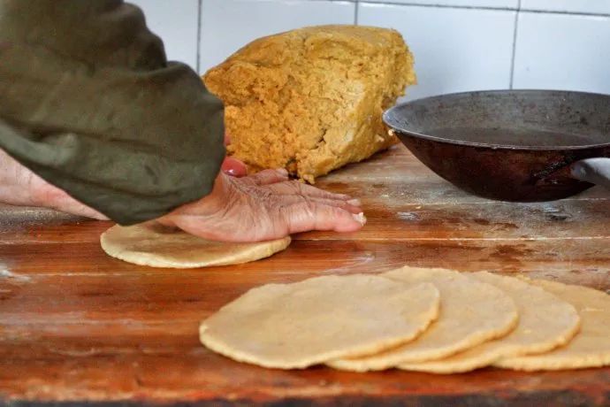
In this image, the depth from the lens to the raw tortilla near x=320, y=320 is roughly 85cm.
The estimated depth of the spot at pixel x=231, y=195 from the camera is 100cm.
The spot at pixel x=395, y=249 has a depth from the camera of 102cm.
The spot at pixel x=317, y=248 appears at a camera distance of 103cm.
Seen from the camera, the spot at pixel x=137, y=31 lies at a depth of 91cm.
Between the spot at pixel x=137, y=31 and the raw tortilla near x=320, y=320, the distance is 27cm.
